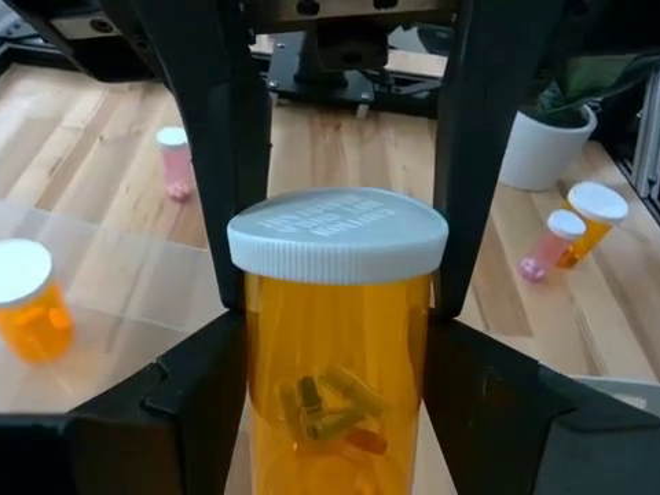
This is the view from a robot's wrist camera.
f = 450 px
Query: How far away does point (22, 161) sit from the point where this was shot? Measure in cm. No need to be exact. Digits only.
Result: 39
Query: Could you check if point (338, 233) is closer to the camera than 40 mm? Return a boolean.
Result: False
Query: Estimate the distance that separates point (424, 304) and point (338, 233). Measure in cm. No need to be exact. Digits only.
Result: 2
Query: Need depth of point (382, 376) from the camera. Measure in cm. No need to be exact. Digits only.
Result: 8
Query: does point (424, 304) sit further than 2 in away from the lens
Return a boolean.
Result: True
